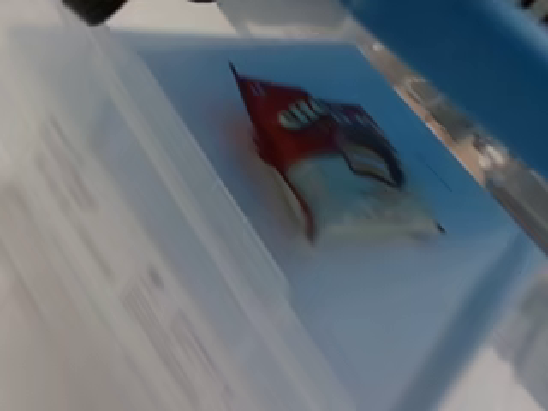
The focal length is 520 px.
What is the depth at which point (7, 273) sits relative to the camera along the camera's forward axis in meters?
0.304

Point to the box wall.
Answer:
(172, 213)

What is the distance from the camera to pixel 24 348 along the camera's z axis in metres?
0.287

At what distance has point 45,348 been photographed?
0.288 metres

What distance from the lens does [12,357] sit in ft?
0.924

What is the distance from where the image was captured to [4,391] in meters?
0.270

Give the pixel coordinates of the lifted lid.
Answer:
(461, 59)
